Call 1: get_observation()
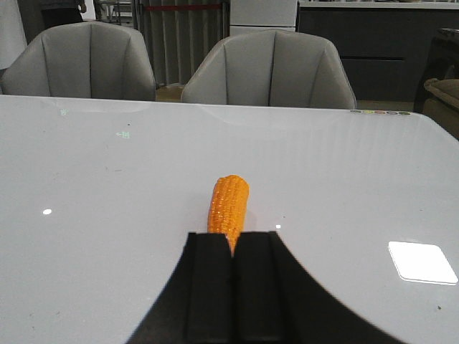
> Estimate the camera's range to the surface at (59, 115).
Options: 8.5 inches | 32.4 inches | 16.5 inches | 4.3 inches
32.4 inches
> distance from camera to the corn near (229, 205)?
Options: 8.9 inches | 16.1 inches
16.1 inches
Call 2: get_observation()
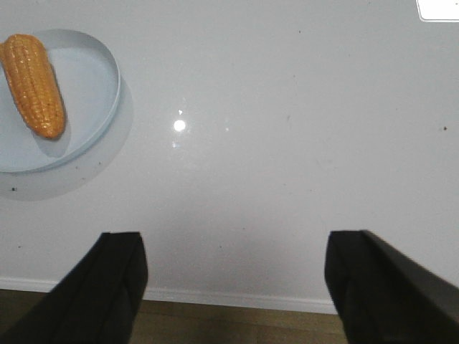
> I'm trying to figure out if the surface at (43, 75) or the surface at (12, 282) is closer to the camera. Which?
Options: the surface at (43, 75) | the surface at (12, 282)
the surface at (12, 282)
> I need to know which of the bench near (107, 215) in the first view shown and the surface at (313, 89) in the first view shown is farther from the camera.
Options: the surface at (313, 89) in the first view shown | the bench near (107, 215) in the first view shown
the surface at (313, 89) in the first view shown
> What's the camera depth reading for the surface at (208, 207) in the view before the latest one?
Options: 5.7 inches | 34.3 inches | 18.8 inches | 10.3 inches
18.8 inches
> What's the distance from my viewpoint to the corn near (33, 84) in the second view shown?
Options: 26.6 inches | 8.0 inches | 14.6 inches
14.6 inches
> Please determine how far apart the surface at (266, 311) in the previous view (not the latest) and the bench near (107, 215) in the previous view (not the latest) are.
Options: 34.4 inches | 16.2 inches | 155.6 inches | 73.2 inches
16.2 inches
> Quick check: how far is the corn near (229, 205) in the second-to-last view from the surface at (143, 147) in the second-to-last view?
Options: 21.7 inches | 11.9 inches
11.9 inches
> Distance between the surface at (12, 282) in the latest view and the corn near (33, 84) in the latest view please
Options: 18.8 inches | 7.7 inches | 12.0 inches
7.7 inches
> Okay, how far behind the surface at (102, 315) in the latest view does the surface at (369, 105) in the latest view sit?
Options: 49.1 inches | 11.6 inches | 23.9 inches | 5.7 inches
11.6 inches
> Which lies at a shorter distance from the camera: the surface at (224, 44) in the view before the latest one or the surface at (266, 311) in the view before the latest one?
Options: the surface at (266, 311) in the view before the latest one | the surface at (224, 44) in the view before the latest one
the surface at (266, 311) in the view before the latest one
